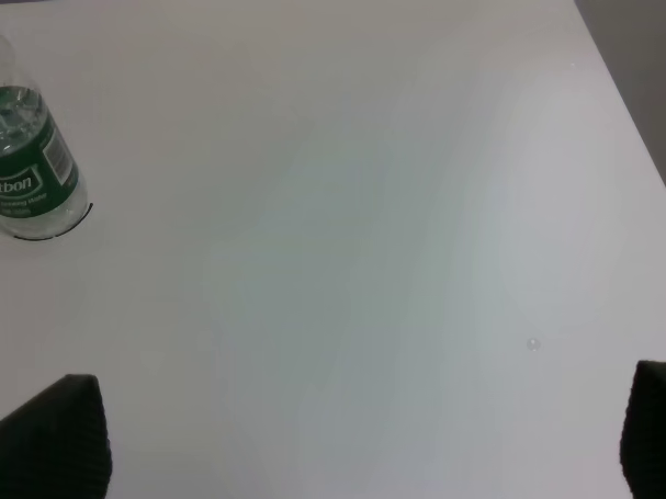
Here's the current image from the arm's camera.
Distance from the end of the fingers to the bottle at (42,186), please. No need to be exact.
35 cm.
